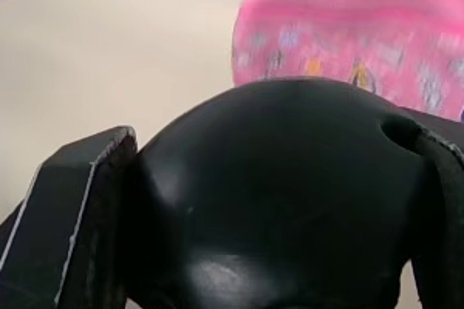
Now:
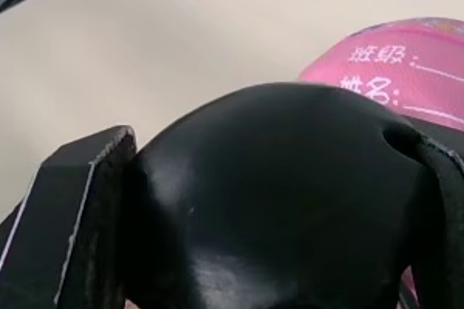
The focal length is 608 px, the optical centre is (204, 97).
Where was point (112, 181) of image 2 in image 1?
on the gripper
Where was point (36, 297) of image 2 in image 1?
on the gripper
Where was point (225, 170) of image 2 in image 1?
on the gripper
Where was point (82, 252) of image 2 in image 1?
on the gripper
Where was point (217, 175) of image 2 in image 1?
on the gripper
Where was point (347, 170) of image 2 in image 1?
on the gripper
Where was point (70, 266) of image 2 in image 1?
on the gripper
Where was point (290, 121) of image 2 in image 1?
on the gripper
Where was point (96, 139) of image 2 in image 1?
on the gripper
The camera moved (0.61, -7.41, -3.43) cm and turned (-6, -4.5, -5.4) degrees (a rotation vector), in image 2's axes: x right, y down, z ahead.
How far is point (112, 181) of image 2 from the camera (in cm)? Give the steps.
In image 1: it moves with the camera, so can't triangulate
Depth by eye: about 8.3 cm
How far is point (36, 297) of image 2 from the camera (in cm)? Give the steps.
In image 1: it moves with the camera, so can't triangulate
Depth by eye: about 6.0 cm
